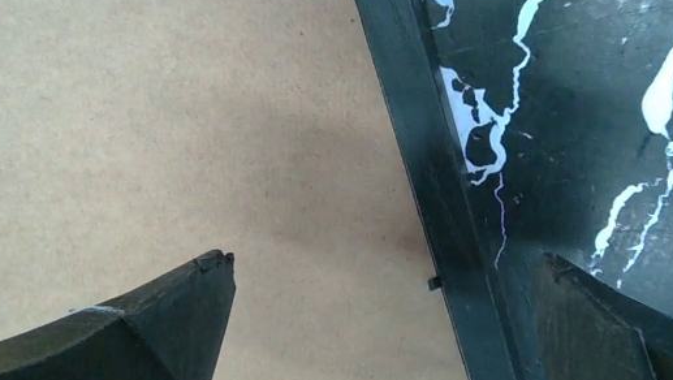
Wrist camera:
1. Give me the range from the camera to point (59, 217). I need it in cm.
Its depth is about 23 centimetres.
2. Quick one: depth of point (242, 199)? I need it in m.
It's about 0.20 metres away.
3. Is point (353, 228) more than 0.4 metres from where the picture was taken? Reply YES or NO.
NO
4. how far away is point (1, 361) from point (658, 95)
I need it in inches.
I'd say 6 inches.
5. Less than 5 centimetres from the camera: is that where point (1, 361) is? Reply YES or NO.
NO
